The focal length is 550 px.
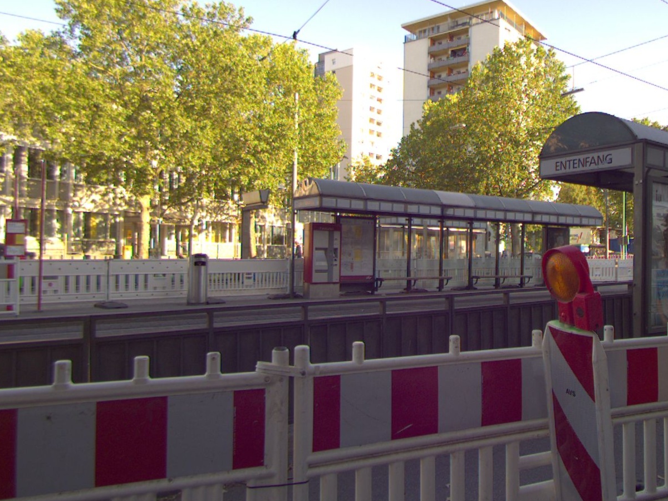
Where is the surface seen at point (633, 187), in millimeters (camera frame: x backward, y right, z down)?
(-6248, 3641, -730)

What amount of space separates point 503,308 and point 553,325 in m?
7.59

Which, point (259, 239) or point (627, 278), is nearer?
point (627, 278)

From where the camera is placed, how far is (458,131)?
174 feet

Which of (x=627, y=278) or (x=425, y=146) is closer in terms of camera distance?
(x=627, y=278)

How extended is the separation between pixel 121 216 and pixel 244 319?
35.1 meters

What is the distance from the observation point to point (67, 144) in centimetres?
2871

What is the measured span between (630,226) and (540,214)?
1204 centimetres

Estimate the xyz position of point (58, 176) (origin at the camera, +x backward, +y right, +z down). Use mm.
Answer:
(-39788, -18313, -4832)

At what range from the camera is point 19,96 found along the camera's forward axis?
27415 millimetres

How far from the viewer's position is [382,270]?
668 inches

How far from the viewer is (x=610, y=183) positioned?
8.38m

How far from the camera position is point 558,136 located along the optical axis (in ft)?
23.7

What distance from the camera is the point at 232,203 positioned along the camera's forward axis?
52.0 metres

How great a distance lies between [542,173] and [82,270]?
1023 centimetres

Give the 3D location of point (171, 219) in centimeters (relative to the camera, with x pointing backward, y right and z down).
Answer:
(-4271, -1187, -228)

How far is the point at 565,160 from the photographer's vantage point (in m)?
7.14

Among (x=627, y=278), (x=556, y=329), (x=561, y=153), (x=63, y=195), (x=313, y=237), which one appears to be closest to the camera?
(x=556, y=329)

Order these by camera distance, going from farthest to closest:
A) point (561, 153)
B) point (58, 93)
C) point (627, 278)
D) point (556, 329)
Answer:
point (58, 93) > point (561, 153) > point (627, 278) > point (556, 329)

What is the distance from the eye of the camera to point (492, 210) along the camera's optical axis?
16646 millimetres

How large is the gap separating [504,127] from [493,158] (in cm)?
255

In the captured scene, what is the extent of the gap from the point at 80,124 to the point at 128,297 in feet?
69.4

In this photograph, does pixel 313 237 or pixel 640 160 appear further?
pixel 313 237
